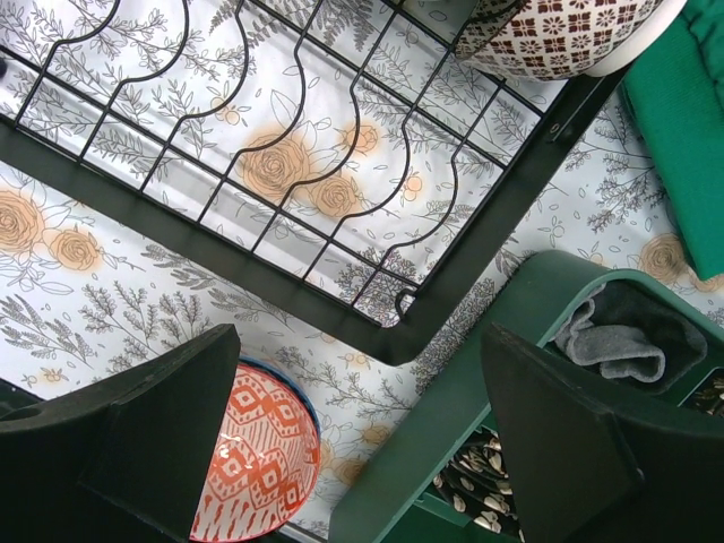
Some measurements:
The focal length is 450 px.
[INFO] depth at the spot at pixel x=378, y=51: 10.3 inches
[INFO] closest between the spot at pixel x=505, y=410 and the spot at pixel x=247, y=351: The spot at pixel x=505, y=410
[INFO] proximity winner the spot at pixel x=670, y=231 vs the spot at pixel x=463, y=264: The spot at pixel x=463, y=264
